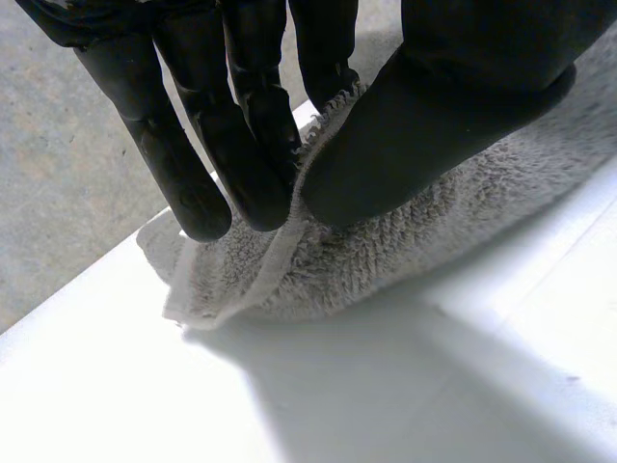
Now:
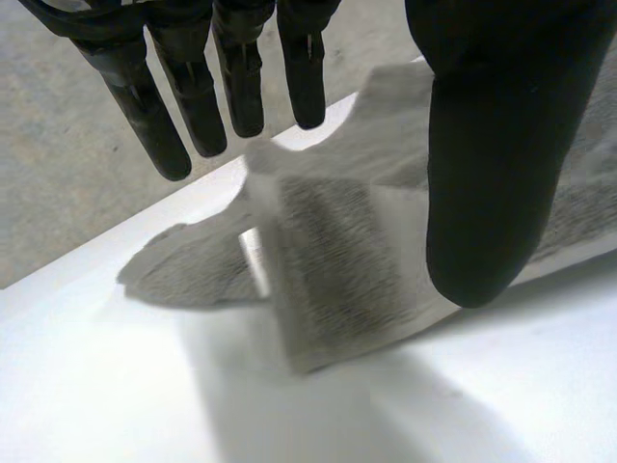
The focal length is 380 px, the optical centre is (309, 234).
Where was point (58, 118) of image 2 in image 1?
[61, 127]
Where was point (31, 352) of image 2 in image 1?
[64, 370]
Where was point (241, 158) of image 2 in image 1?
hidden
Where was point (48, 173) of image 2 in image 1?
[60, 185]
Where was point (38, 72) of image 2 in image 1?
[33, 82]
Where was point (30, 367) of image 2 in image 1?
[64, 387]
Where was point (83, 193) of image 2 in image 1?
[98, 202]
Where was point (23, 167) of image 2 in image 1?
[34, 183]
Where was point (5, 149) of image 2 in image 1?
[14, 167]
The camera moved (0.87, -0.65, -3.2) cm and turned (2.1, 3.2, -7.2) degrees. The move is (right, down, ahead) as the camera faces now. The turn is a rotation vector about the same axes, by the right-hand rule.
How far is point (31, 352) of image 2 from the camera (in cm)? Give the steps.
In image 1: (64, 370)
Lens distortion: small
Without the rotation = (64, 370) rotated by (-2.1, -3.2, 7.2) degrees = (12, 357)
Shift in x = 12 - 31 = -19 px
Pixels from centre = 12 - 309 = -297 px
Depth = (focal length * move right - pixels from centre * move ahead) / shift = (380 * 0.87 - (-297) * (-3.2)) / (-19) = (330.6 - 950.4) / (-19) = -619.8 / (-19) = 32.6 cm
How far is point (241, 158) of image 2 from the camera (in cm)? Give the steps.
In image 1: hidden, so can't triangulate
Depth: about 63.1 cm
